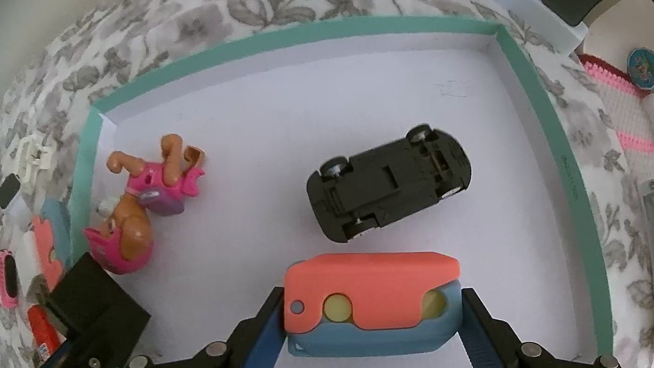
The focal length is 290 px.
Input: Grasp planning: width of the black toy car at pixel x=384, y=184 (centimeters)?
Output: about 3 centimeters
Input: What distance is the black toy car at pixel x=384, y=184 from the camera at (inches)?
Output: about 5 inches
